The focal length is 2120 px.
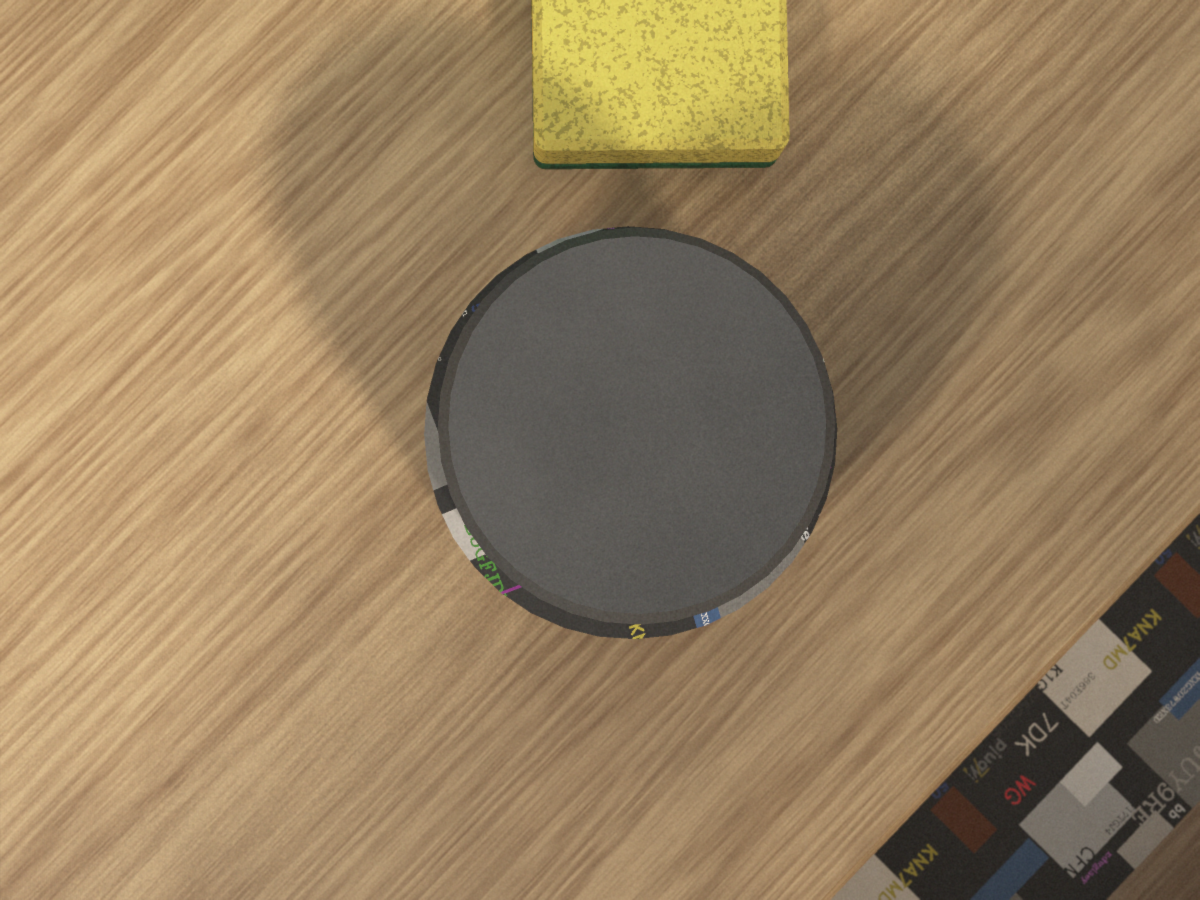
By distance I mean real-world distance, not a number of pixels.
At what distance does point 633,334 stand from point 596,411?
0.63 inches

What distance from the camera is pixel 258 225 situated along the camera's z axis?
0.48m

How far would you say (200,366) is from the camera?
0.48 m

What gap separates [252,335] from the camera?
48.4 centimetres

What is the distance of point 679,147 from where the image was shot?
0.47 metres

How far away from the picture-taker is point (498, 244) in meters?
0.49

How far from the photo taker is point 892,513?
488 mm

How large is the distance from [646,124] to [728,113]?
0.060 feet

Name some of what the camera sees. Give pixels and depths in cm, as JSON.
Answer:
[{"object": "jar", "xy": [630, 432], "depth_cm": 39.1}]

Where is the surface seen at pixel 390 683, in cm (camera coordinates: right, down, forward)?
(-4.8, 5.3, 48.1)

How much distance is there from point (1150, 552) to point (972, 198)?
0.09 metres

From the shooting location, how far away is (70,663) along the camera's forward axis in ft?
1.57

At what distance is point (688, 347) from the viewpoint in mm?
392

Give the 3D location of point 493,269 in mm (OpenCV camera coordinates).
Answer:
(-25, -42, 487)

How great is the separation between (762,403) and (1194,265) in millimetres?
153

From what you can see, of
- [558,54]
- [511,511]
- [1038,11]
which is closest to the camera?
[511,511]

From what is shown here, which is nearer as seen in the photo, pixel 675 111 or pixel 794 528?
pixel 794 528
